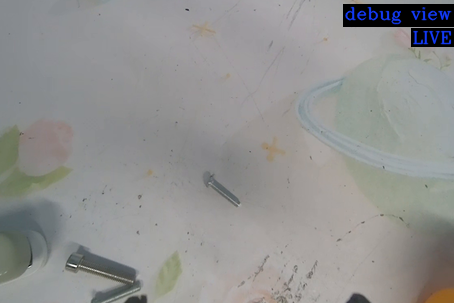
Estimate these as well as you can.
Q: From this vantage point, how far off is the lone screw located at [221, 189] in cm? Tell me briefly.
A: Close to 23.7 cm.
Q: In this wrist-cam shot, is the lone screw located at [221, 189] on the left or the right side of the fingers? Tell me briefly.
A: Hmm, left.
